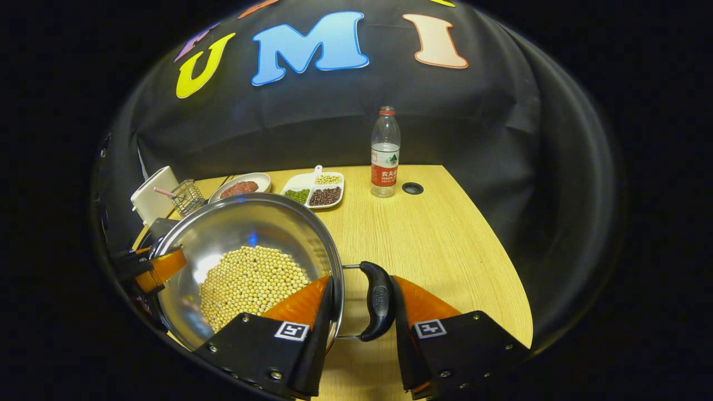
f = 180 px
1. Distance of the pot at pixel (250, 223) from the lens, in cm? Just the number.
22
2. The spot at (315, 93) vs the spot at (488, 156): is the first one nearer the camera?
Yep.
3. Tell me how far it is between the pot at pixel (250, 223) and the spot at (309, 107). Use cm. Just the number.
39
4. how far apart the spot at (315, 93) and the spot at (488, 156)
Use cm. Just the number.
58
